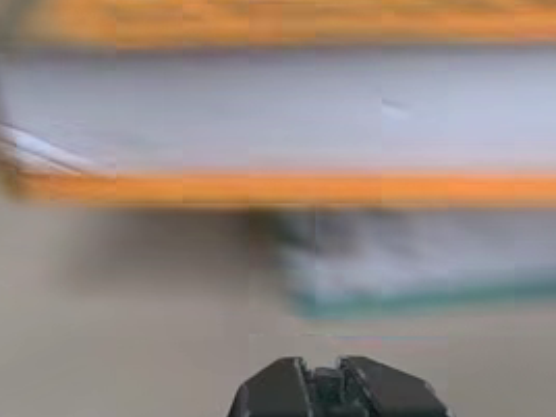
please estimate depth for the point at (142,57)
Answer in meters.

0.137 meters.

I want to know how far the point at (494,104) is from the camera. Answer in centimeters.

13.7 centimeters.

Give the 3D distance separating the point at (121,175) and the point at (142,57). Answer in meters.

0.022 meters.

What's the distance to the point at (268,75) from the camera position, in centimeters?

13.7 centimeters.

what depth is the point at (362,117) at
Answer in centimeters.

14.0 centimeters.

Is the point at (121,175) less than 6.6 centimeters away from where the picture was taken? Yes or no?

No.

